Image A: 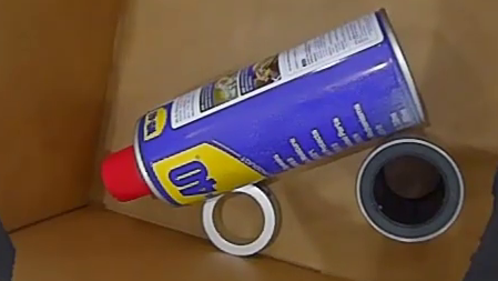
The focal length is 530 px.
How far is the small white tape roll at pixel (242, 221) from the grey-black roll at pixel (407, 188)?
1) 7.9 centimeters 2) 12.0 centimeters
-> 2
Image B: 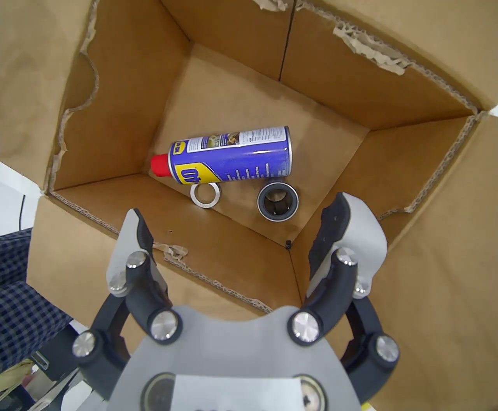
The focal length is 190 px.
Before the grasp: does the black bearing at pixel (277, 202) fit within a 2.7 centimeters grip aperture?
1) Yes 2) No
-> 2
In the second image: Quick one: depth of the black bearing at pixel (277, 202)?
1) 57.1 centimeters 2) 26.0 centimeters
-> 2
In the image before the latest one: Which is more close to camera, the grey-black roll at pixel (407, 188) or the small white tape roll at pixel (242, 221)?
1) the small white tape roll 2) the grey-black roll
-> 2
